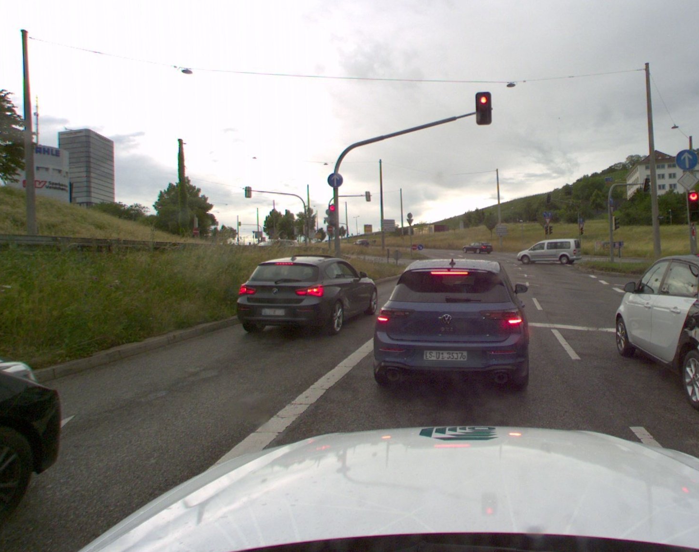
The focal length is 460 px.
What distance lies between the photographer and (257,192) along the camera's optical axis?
143 feet

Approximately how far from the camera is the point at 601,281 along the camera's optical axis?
19.4m

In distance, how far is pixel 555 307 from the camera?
39.4 feet

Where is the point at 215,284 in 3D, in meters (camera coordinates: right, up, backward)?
(-2.81, -0.16, -11.30)

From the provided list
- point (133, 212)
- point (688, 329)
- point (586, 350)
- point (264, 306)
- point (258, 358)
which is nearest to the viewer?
point (688, 329)

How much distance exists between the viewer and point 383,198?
58.8 meters

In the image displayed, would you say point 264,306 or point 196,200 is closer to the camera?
point 264,306

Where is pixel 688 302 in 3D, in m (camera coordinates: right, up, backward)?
(3.50, -0.29, -4.22)

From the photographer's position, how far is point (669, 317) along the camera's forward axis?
4549 millimetres

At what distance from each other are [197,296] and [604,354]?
7827mm

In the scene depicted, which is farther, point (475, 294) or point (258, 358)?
point (258, 358)

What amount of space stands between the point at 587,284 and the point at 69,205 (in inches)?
1609

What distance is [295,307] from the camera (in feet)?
27.5

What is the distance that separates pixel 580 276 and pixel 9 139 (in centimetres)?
4535

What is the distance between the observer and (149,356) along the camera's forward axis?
7.68 m

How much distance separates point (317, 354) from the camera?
291 inches

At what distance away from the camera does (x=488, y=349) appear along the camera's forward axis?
4577 mm

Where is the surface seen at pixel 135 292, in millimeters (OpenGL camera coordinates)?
(-3653, -264, -9377)

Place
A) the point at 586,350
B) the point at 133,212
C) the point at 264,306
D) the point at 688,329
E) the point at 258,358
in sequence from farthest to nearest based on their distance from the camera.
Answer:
the point at 133,212
the point at 264,306
the point at 258,358
the point at 586,350
the point at 688,329

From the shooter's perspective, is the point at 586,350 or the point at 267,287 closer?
the point at 586,350

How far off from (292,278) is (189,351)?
6.22 feet

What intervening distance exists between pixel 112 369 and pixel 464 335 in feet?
15.6

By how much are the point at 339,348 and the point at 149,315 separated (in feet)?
11.1
